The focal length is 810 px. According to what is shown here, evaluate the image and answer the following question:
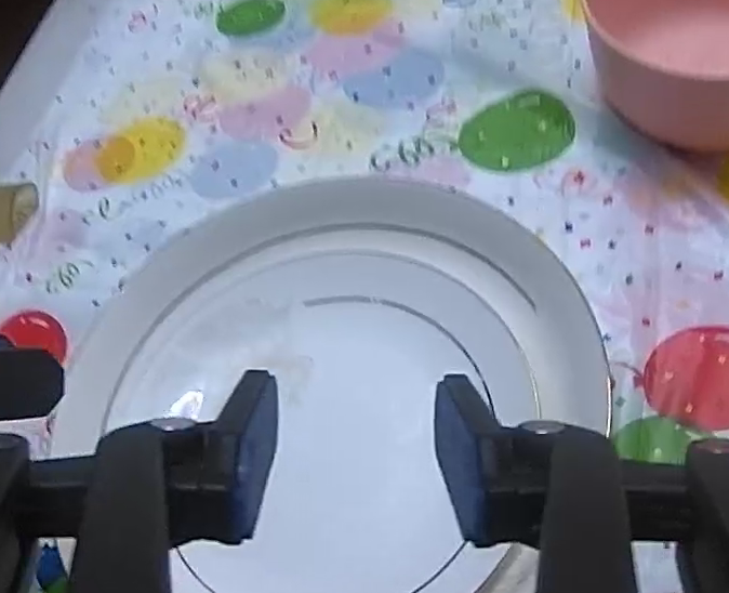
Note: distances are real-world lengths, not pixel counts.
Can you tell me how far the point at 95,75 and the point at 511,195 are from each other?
0.278 metres

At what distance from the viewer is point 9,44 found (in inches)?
76.81

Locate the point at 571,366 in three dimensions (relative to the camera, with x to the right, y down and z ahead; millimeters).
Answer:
(68, 24, 260)

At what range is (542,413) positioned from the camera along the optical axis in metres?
0.264

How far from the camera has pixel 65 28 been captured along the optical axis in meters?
0.508

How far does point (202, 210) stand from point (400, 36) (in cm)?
13.7

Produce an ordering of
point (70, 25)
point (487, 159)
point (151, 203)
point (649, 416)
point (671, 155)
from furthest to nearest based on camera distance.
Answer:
point (70, 25), point (151, 203), point (487, 159), point (671, 155), point (649, 416)

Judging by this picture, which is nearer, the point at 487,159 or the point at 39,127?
the point at 487,159

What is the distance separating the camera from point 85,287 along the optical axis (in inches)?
14.57

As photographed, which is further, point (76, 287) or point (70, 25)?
point (70, 25)

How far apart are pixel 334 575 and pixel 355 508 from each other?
25mm

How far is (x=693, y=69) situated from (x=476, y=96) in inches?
4.13

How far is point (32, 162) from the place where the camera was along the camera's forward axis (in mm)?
438

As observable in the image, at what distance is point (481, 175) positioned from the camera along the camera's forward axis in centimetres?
34.5

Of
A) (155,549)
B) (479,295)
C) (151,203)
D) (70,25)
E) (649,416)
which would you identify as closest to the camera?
(155,549)

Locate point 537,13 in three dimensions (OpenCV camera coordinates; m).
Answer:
(0.089, -0.143, 0.387)

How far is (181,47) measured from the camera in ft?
1.493

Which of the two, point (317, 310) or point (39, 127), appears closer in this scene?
point (317, 310)

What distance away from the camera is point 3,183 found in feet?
1.429

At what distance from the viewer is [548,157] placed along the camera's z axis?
1.112 feet

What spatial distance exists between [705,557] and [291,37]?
1.308 feet

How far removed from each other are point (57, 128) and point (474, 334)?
29.4 centimetres

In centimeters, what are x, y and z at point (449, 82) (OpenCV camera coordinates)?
(4.1, -10.3, 38.0)
